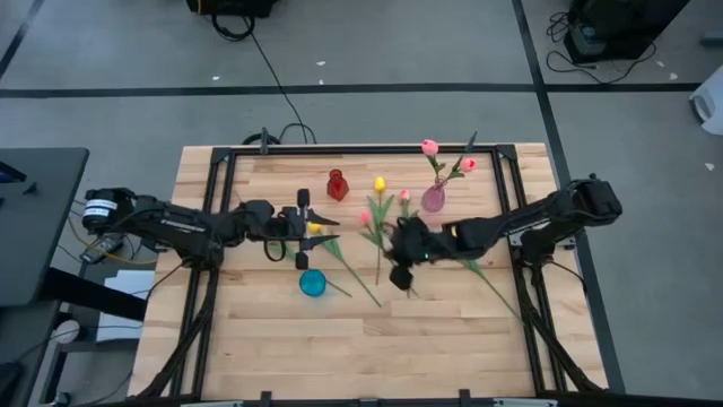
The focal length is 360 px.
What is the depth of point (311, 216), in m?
0.835
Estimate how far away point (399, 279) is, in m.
0.818
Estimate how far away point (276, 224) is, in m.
0.826
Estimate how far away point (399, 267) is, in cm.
83.3
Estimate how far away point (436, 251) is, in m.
0.751
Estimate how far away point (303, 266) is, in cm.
81.0
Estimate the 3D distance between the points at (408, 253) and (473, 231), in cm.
16.5
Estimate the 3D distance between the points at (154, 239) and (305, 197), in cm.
35.2
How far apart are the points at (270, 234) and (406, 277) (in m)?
0.327
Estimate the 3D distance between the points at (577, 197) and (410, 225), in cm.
36.6
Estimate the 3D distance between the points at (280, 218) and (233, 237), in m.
0.111
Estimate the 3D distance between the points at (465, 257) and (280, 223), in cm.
41.6
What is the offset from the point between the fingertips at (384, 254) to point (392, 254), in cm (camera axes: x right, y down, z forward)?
1.7, -0.6, -4.2
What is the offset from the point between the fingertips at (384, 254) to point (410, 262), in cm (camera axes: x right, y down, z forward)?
5.7, 0.8, -7.9
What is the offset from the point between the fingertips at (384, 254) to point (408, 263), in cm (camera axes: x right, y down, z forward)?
5.1, 0.9, -8.6
